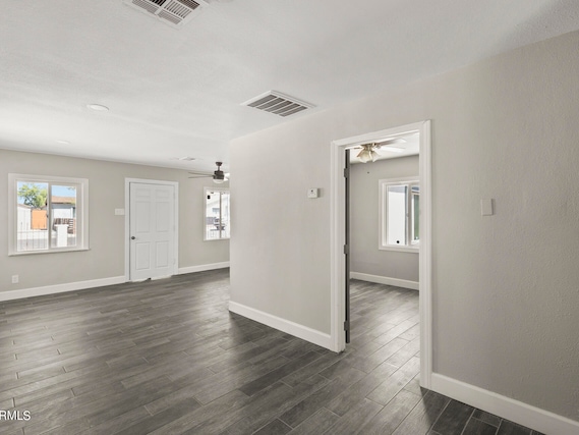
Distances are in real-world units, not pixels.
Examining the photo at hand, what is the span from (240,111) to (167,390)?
9.03 feet

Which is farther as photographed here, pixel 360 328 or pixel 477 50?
pixel 360 328

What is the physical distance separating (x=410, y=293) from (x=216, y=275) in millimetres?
4314

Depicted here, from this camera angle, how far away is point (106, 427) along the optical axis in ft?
6.71

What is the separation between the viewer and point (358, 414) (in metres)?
2.20

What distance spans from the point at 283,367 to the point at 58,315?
361 cm

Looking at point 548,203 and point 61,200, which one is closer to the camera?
point 548,203

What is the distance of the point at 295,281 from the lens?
3630 mm

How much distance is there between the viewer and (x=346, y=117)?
3.09m

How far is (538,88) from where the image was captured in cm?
203

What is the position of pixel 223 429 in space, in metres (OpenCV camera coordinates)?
(-0.45, 1.42, 2.04)

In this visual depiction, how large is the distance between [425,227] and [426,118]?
90 cm

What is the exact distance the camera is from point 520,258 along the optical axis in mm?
2097

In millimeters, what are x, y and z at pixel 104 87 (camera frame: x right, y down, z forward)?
(-1648, -1157, 2677)

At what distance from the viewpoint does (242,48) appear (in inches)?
82.0

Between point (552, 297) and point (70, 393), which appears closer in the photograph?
point (552, 297)

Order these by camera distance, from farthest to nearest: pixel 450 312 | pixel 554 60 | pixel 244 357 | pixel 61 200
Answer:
1. pixel 61 200
2. pixel 244 357
3. pixel 450 312
4. pixel 554 60

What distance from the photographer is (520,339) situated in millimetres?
2095

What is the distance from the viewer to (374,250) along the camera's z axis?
647cm

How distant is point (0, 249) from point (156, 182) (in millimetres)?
2944

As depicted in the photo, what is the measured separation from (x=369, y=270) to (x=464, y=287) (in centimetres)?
425

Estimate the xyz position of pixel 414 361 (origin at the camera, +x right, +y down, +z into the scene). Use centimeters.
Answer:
(122, 141, 300)

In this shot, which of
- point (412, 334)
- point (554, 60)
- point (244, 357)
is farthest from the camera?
point (412, 334)
